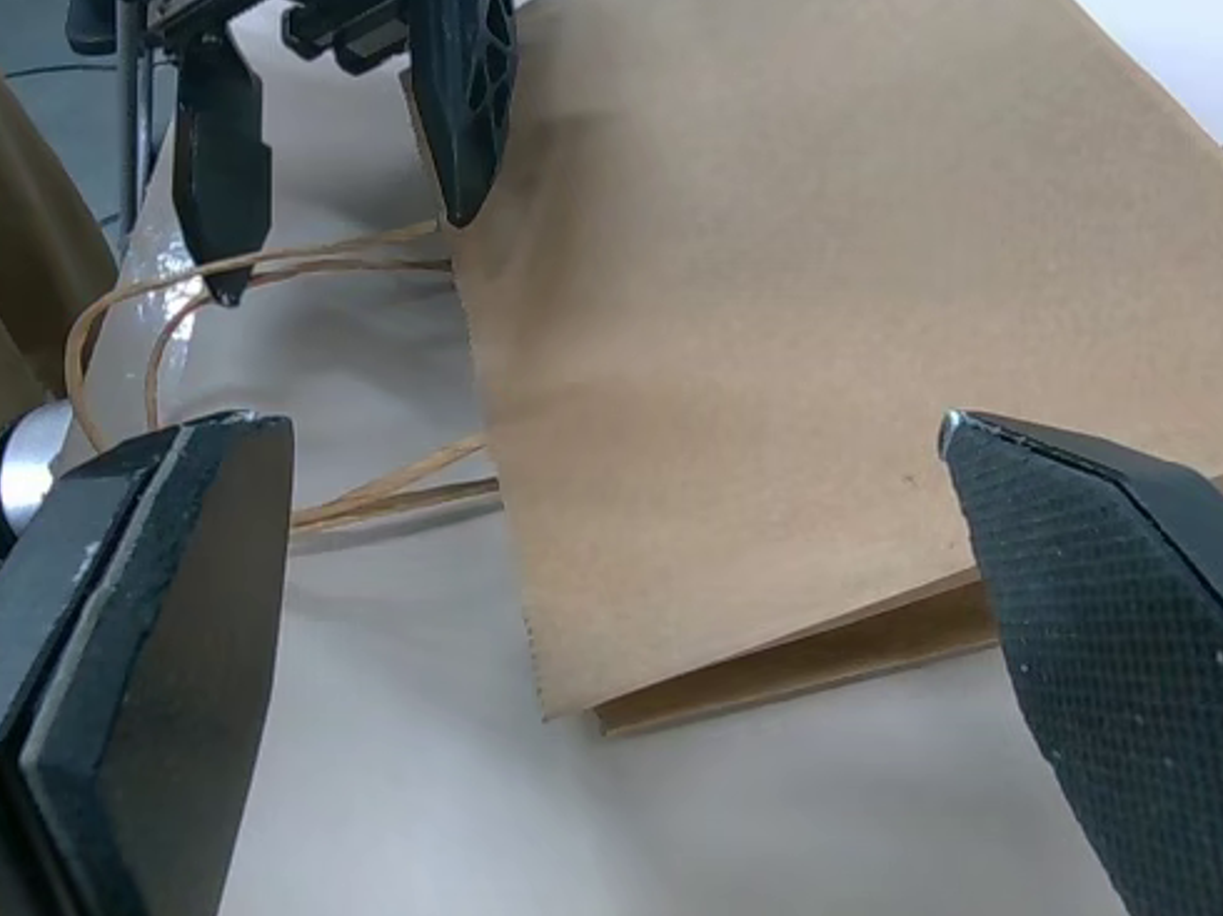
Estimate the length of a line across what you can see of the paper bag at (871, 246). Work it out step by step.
Physical span ~ 12.8 cm
Edge pixels: (493, 448), (1161, 93)
Span in the image = sqrt((1161 - 493)**2 + (448 - 93)**2) = 756 px
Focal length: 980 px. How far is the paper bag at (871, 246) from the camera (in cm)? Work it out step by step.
Distance from the camera = focal length * physical span / span in the image = 980 * 12.8 / 756 = 16.6 cm
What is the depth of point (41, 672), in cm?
5.8
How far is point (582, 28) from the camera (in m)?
0.242
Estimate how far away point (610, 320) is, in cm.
18.9
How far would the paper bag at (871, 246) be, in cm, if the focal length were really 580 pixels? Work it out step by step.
Distance from the camera = focal length * physical span / span in the image = 580 * 12.8 / 756 = 9.8 cm
